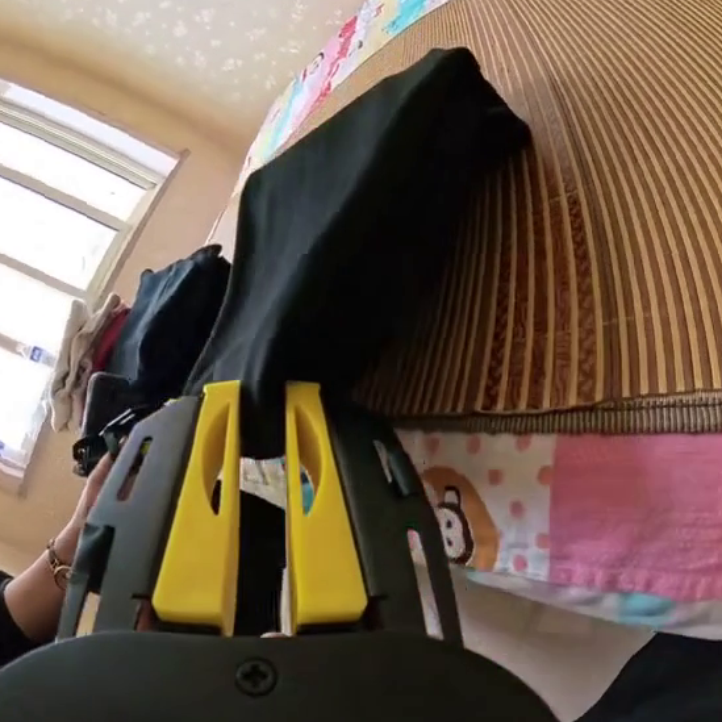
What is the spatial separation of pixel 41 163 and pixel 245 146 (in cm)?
130.6

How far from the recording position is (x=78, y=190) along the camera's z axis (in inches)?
65.24

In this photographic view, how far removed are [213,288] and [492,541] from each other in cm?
72.8

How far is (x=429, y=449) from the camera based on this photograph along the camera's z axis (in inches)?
10.10

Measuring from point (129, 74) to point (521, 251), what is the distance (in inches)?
100.89

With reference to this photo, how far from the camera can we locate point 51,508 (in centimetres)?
127.9

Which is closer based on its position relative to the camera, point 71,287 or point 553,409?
point 553,409

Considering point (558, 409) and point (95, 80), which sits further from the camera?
point (95, 80)

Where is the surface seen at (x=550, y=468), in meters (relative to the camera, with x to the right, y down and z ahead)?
(0.108, 0.055, 0.192)

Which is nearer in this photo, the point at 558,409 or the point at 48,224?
the point at 558,409

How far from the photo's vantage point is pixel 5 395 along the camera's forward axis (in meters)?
1.270

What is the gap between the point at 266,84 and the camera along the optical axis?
1.662 meters

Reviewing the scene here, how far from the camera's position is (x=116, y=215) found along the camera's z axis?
1824 mm

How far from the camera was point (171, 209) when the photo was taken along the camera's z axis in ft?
5.939

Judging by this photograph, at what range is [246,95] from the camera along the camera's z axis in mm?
1735

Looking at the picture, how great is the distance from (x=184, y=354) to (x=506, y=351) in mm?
631

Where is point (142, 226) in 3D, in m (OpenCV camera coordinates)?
(-1.136, -0.769, 1.698)

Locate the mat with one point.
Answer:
(677, 184)

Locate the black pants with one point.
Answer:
(361, 196)
